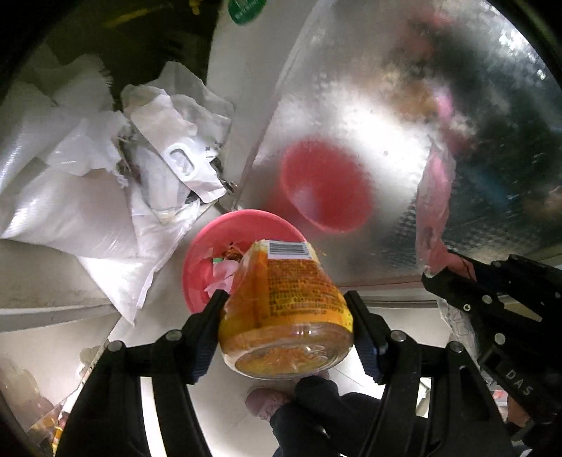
How far off is point [254, 213] from whoever took this picture? Roughly is fine.
34 cm
Looking at this photo, what's the depth of the shiny metal panel located at [386, 105]? Roughly is fine.
13 cm
